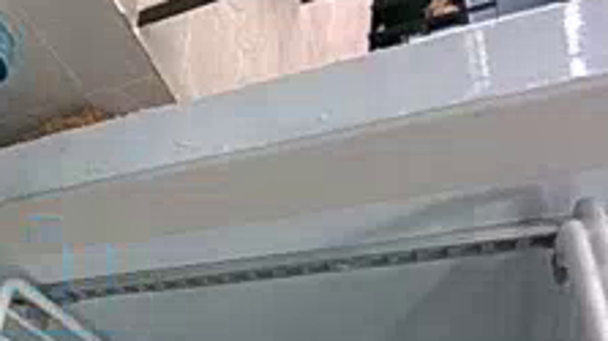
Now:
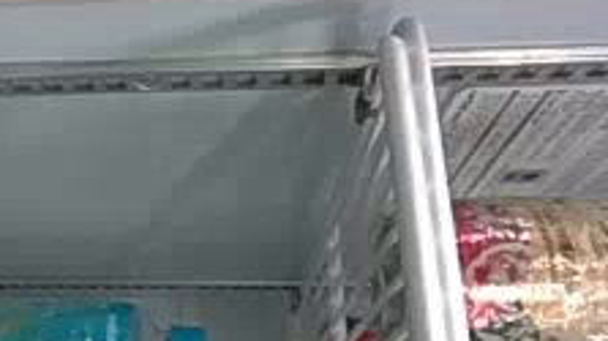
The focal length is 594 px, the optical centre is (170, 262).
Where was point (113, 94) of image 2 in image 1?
[318, 274]
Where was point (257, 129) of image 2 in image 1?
[457, 287]
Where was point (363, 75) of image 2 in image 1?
[555, 240]
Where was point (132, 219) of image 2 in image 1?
out of view
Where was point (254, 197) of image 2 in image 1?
[467, 340]
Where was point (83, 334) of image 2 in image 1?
out of view
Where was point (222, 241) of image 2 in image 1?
out of view
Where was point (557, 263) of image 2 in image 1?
out of view
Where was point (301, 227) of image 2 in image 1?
out of view
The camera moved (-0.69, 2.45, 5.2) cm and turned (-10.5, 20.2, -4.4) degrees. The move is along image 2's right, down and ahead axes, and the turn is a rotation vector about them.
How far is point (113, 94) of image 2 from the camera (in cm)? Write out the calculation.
Match in image 1: (318, 274)
Lens distortion: small
Without the rotation = (318, 274) rotated by (10.5, -20.2, 4.4) degrees = (108, 167)
Parallax in y = 167 - 94 = 73 px
Pixels from centre = 167 - 262 = -95 px
Depth = (focal length · move down - pixels from centre · move ahead) / parallax = (594 · 2.45 - (-95) · 5.2) / 73 = (1455.3 - (-494)) / 73 = 1949.3 / 73 = 26.7 cm
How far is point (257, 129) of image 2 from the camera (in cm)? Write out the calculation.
Match in image 1: (457, 287)
Lens distortion: small
Without the rotation = (457, 287) rotated by (10.5, -20.2, 4.4) degrees = (230, 192)
Parallax in y = 192 - 129 = 63 px
Pixels from centre = 192 - 262 = -70 px
Depth = (focal length · move down - pixels from centre · move ahead) / parallax = (594 · 2.45 - (-70) · 5.2) / 63 = (1455.3 - (-364)) / 63 = 1819.3 / 63 = 28.9 cm
